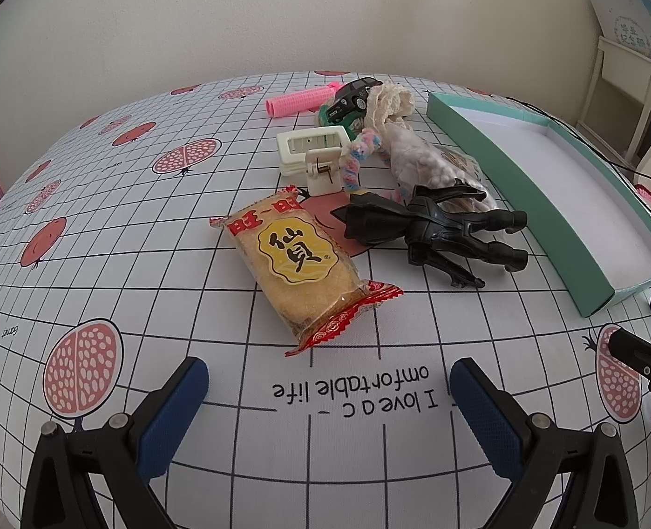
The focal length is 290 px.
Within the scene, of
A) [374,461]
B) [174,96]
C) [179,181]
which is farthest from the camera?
[174,96]

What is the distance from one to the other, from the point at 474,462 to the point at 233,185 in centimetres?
22.1

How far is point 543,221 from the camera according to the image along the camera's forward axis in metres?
0.152

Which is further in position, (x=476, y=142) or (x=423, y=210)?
(x=476, y=142)

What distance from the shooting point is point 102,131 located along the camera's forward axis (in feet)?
1.204

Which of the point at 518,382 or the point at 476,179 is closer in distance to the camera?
the point at 518,382

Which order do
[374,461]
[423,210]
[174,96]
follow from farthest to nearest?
[174,96] > [423,210] > [374,461]

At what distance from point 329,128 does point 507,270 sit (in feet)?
0.491

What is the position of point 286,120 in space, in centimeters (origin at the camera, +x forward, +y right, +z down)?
(27.4, -4.1, -15.3)

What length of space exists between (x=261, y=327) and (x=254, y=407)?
37mm

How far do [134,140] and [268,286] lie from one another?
340 millimetres

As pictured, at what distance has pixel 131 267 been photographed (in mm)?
152

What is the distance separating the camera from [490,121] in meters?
0.287

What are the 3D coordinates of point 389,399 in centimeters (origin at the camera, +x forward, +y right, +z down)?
(10.3, 2.6, 5.4)

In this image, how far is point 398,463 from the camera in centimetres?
8.6

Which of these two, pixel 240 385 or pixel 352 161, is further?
pixel 352 161

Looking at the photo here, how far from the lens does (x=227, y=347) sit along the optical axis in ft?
0.390

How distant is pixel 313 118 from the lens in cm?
27.1

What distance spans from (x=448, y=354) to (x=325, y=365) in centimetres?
5.5

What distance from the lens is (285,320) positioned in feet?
0.361

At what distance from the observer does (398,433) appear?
93mm

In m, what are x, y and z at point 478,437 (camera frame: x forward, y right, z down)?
(0.073, 0.052, 0.058)

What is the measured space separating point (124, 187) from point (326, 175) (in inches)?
7.67
